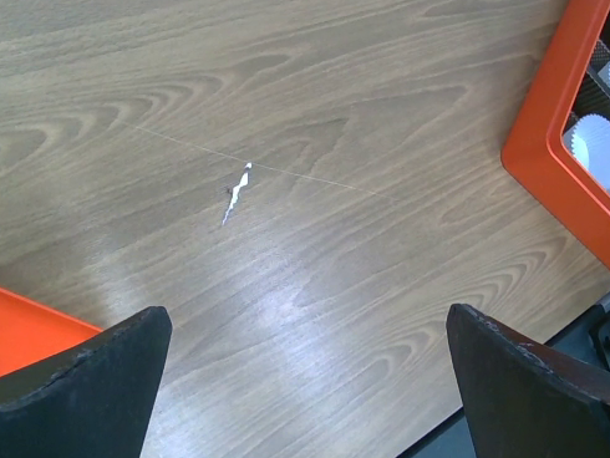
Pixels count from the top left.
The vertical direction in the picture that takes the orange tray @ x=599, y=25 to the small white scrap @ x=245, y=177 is down.
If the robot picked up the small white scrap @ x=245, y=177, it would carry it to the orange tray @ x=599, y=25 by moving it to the right in the frame.
